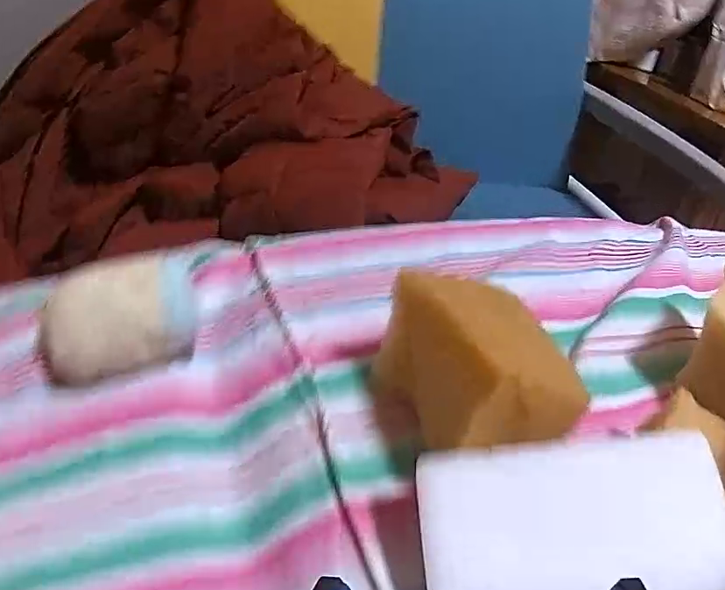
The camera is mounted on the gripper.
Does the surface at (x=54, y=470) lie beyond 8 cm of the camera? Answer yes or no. Yes.
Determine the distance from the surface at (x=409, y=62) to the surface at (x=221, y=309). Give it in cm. Approx. 63.0 cm.
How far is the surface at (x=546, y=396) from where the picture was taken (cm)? Approx. 15.5 cm.
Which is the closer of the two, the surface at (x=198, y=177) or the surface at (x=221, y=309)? The surface at (x=221, y=309).
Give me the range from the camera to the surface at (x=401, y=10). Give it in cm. Approx. 73.5 cm.
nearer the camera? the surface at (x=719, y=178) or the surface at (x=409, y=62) The surface at (x=719, y=178).
